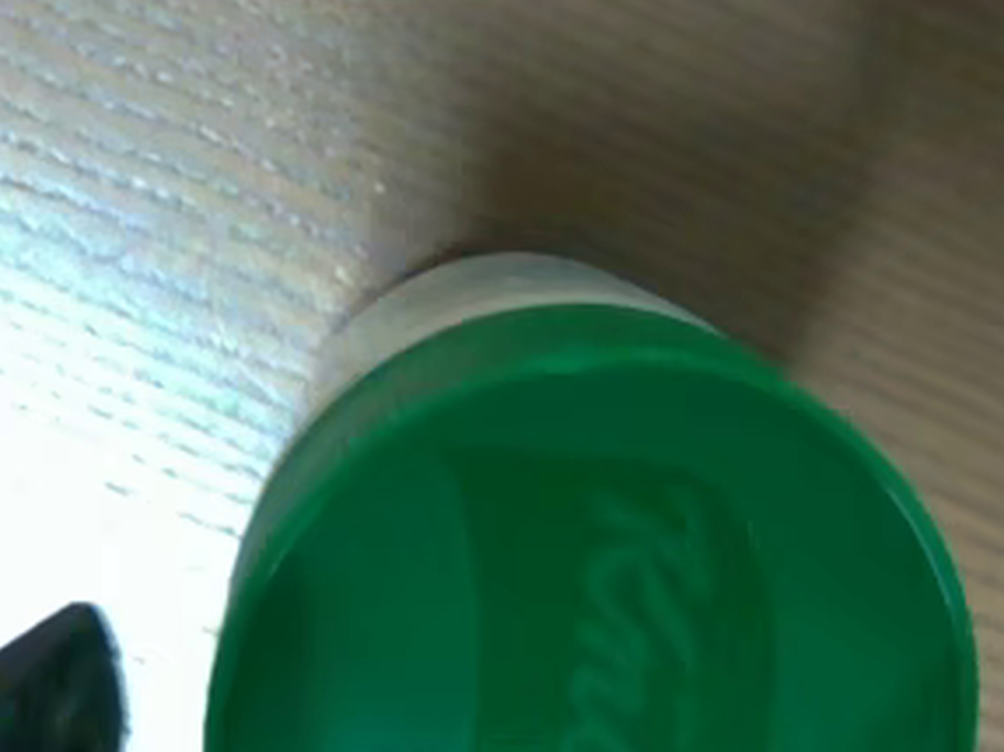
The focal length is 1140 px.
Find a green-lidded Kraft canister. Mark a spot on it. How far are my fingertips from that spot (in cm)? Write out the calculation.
Where the fingertips would meet: pixel (561, 695), depth ~ 9.5 cm
Green-lidded Kraft canister: pixel (592, 690), depth ~ 9.3 cm
Ahead = object depth - fingertip depth = 9.3 - 9.5 = -0.2 cm
Right of the fingertips ~ 0.3 cm
Down from the fingertips ~ -0.1 cm
Straight-line distance = sqrt(ahead**2 + right**2 + down**2) = sqrt((-0.2)**2 + 0.3**2 + (-0.1)**2) = 0.4 cm
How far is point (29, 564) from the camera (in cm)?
16.7
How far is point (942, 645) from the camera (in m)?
0.096
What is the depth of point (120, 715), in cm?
9.7
